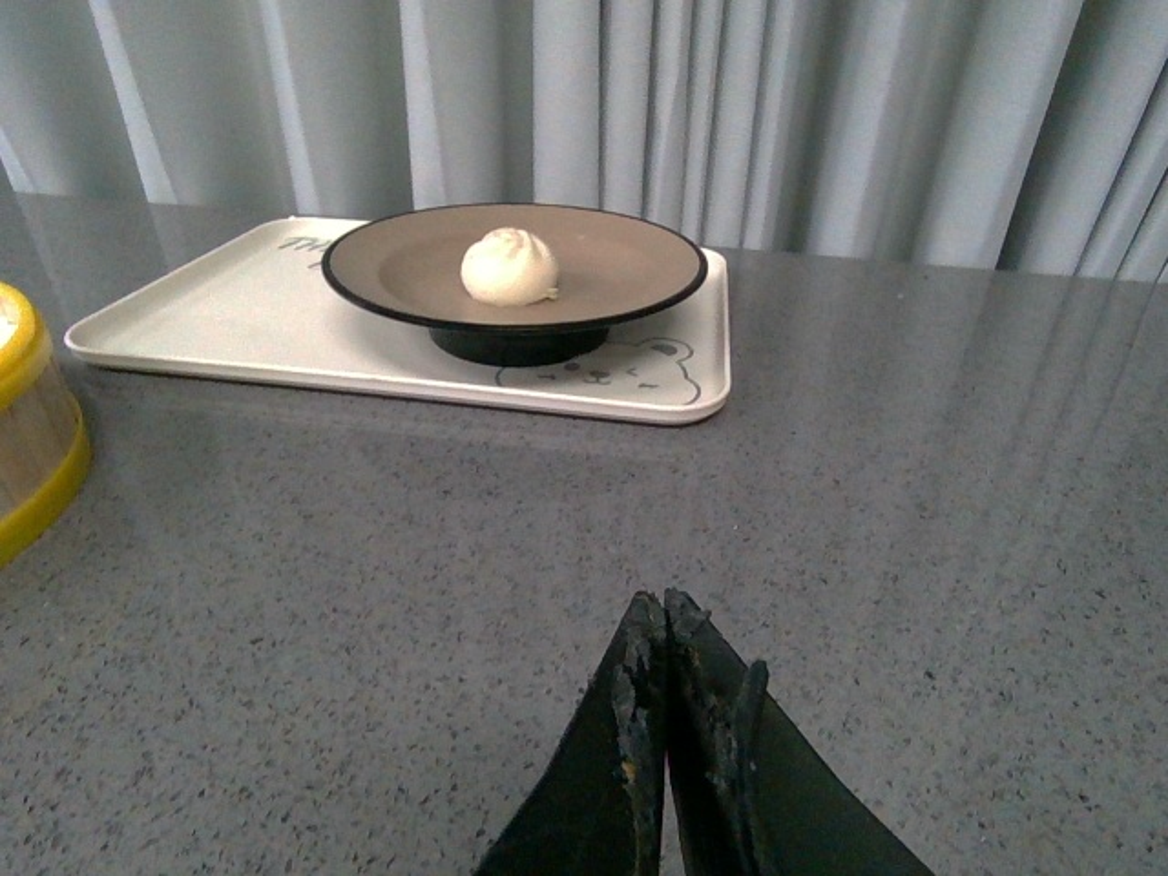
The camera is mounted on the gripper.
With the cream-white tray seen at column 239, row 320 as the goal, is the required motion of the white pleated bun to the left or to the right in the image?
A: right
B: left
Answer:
B
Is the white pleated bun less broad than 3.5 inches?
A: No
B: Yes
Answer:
B
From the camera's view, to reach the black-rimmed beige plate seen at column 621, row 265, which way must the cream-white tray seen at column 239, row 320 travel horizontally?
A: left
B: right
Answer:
B
